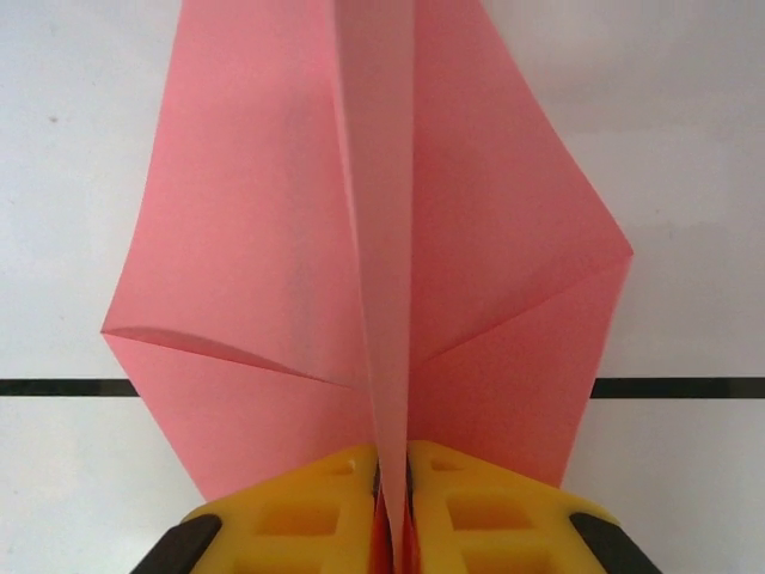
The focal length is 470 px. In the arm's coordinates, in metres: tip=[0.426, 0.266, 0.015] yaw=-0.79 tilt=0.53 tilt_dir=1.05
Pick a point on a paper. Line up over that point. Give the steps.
Paper: pixel (375, 248)
Spot straight below the gripper: (392, 466)
Offset right in the image ≈ -0.003 m
Offset up in the image ≈ 0.044 m
Image right, in the arm's axes = (cos(yaw), sin(yaw)) = (cos(-0.79), sin(-0.79)) = (0.704, -0.710)
Image up, in the arm's axes = (-sin(yaw), cos(yaw)) = (0.710, 0.704)
Move = offset right × image right + offset up × image up = -0.003 × (0.704, -0.710) + 0.044 × (0.710, 0.704) = (0.029, 0.033) m
Goal = tip + move = (0.426, 0.266) + (0.029, 0.033) = (0.455, 0.299) m
Length of the move = √(0.029² + 0.033²) = 0.044 m
Lined up before moving (within 0.02 m)? 0.044 ≥ 0.02, so no
